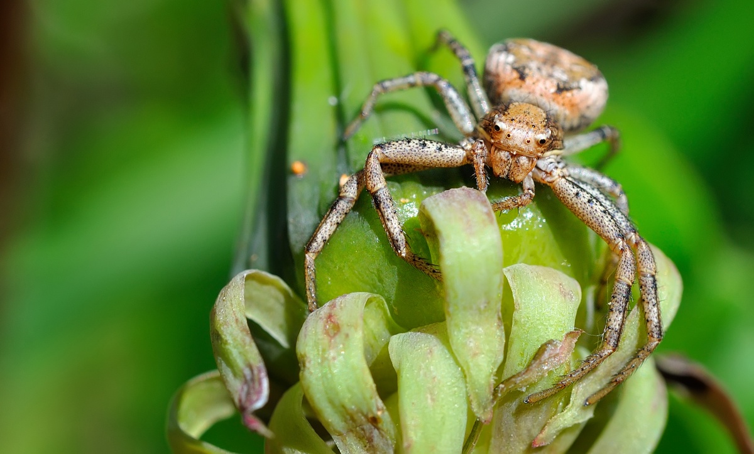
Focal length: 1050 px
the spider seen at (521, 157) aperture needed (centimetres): 1.3
